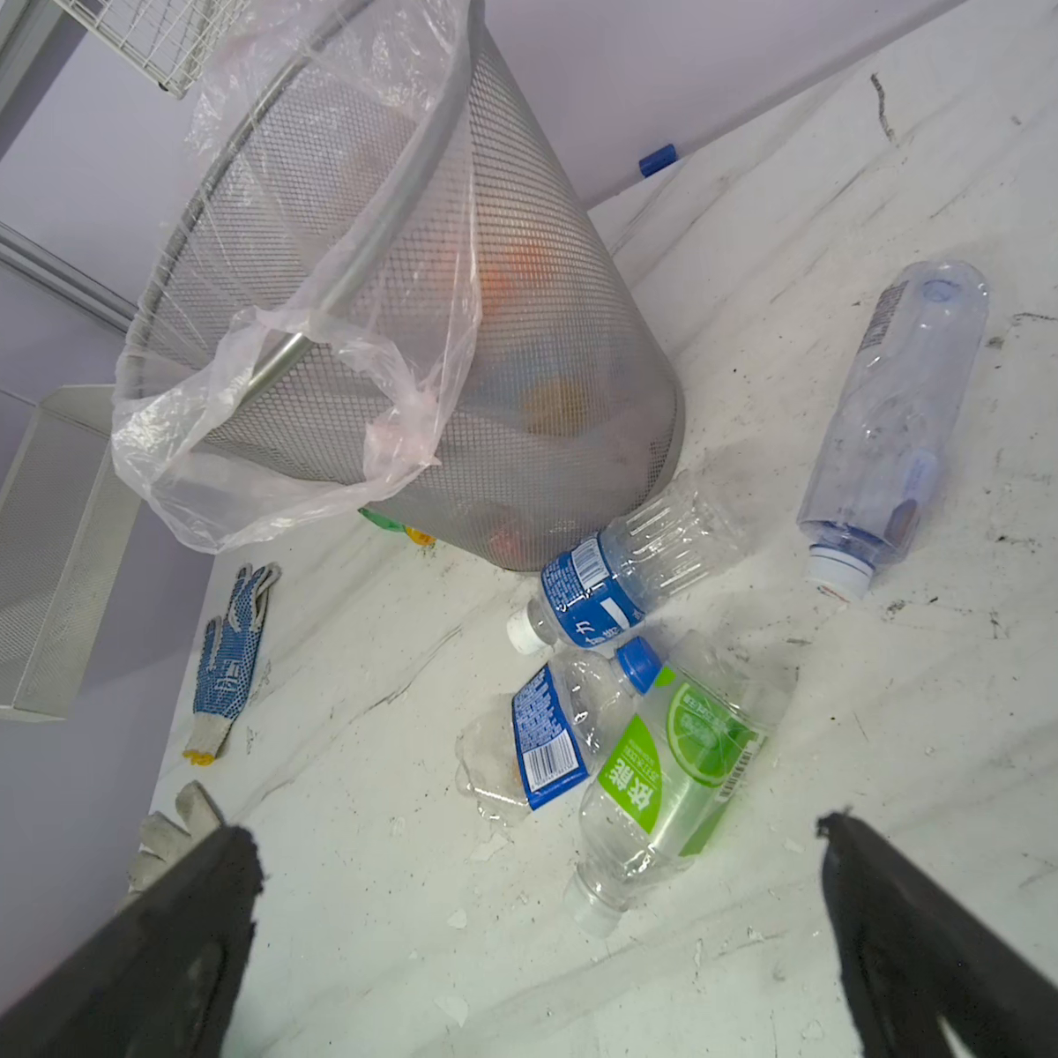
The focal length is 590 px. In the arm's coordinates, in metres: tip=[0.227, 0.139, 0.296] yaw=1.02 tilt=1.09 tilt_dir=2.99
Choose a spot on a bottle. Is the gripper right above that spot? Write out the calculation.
Bottle: pixel (890, 428)
Spot straight below the gripper: (866, 847)
Error right in the picture ≈ 0.065 m
Error up in the picture ≈ 0.183 m
Picture right, in the arm's axes = (cos(yaw), sin(yaw)) = (cos(1.02), sin(1.02)) = (0.523, 0.852)
Picture up, in the arm's axes = (-sin(yaw), cos(yaw)) = (-0.852, 0.523)
Move = error right * picture right + error up * picture up = 0.065 * (0.523, 0.852) + 0.183 * (-0.852, 0.523) = (-0.122, 0.151) m
Target = tip + move = (0.227, 0.139) + (-0.122, 0.151) = (0.105, 0.290) m
Length of the move = sqrt((-0.122)^2 + 0.151^2) = 0.194 m
Lined up (within 0.02 m)? 0.194 >= 0.02, so no
